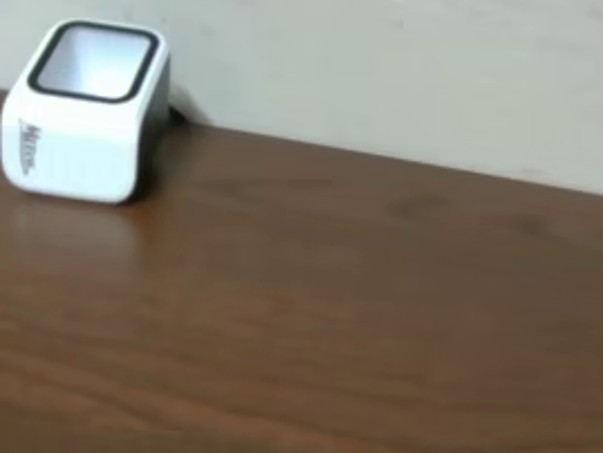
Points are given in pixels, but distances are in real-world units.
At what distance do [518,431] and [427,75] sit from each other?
0.324 m

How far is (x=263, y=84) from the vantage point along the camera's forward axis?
606 millimetres

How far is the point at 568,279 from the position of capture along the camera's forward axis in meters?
0.473

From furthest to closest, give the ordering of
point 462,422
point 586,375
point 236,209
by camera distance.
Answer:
point 236,209, point 586,375, point 462,422

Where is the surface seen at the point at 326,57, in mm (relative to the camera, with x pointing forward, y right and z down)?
(586, 21, -134)

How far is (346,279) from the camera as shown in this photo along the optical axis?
445 millimetres

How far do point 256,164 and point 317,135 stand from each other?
7.1 cm

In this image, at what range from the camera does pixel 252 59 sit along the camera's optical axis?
23.55 inches

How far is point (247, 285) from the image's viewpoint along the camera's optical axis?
426mm

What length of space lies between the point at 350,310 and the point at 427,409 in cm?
8.5

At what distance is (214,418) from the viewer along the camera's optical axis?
0.332m

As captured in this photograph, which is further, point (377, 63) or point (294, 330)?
point (377, 63)

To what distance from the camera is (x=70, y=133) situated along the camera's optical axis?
469 mm

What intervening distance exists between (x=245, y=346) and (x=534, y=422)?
0.495ft

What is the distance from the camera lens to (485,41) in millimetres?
559

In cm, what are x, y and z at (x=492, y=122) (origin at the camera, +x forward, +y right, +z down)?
(58.7, 15.6, -8.5)

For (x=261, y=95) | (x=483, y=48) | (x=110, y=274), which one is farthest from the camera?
(x=261, y=95)

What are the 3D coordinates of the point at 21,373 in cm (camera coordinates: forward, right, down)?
(34.6, -12.9, 6.8)

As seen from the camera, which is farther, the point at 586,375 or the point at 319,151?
the point at 319,151

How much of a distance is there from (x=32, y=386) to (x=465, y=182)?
0.374 m

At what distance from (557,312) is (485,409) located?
0.370ft

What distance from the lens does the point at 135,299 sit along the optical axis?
404 millimetres

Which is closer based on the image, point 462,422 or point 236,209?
point 462,422
